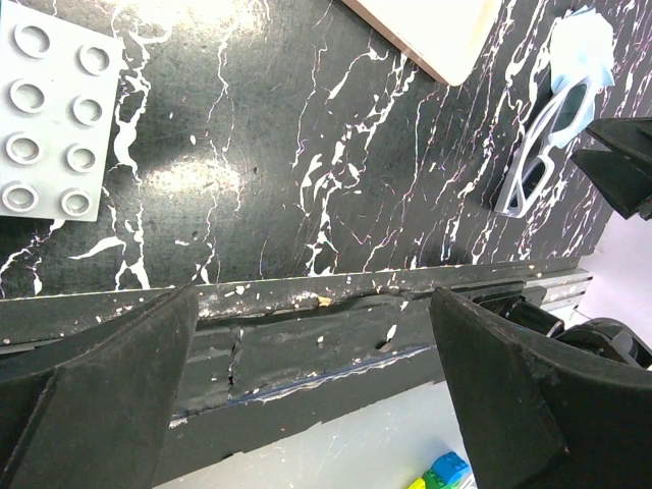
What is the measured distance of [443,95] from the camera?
0.946ft

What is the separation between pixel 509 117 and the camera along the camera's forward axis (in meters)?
0.35

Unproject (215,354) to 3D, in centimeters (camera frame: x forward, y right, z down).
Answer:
(26.2, -6.8, 7.0)

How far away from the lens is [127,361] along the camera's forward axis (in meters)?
0.10

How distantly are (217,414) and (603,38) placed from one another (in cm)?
49.1

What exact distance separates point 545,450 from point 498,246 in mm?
398

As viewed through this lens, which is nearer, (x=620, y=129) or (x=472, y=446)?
(x=472, y=446)

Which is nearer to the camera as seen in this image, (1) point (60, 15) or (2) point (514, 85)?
(1) point (60, 15)

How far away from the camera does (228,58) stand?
0.19 meters

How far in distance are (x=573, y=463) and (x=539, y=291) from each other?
1.862 feet

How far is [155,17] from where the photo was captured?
16.4 cm

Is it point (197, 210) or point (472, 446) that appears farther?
point (197, 210)

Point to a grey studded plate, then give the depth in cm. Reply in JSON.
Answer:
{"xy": [51, 122], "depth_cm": 12.5}

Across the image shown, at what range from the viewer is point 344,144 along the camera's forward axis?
0.25 metres

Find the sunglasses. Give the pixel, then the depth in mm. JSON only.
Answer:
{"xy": [545, 153], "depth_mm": 381}

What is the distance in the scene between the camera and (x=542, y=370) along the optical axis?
78 mm

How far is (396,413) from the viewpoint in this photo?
0.45 metres

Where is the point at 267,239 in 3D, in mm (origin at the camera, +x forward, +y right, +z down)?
(246, -31, -5)

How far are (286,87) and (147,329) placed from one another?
6.06 inches
